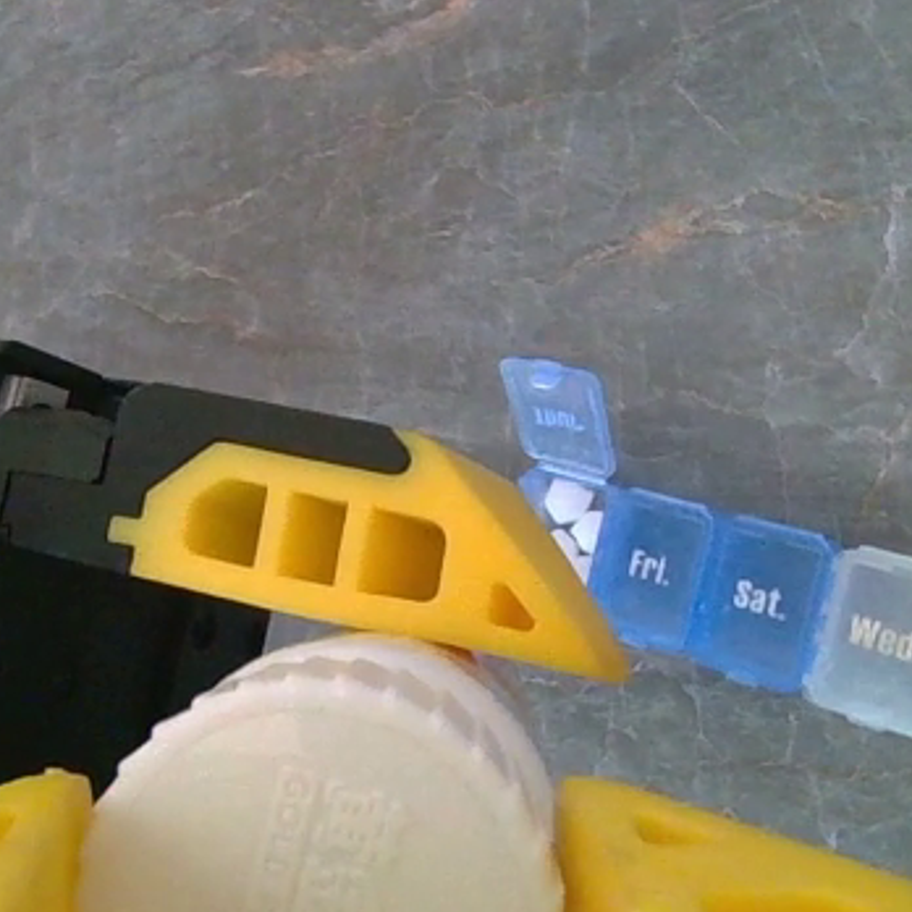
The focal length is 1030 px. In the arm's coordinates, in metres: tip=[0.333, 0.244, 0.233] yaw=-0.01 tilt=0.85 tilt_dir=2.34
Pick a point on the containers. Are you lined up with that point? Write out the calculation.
Containers: pixel (748, 588)
Spot straight below the gripper: (329, 827)
Offset right in the image ≈ -0.018 m, ignoring height (the point only appears right of the landing spot because of the viewpoint)
Offset up in the image ≈ 0.016 m
Image right, in the arm's axes = (cos(yaw), sin(yaw)) = (cos(-0.01), sin(-0.01)) = (1.000, -0.010)
Image up, in the arm's axes = (-sin(yaw), cos(yaw)) = (0.010, 1.000)
Move = offset right × image right + offset up × image up = -0.018 × (1.000, -0.010) + 0.016 × (0.010, 1.000) = (-0.018, 0.016) m
Target = tip + move = (0.333, 0.244) + (-0.018, 0.016) = (0.315, 0.260) m
Length of the move = √((-0.018)² + 0.016²) = 0.024 m
Lined up (within 0.02 m)? 0.024 ≥ 0.02, so no
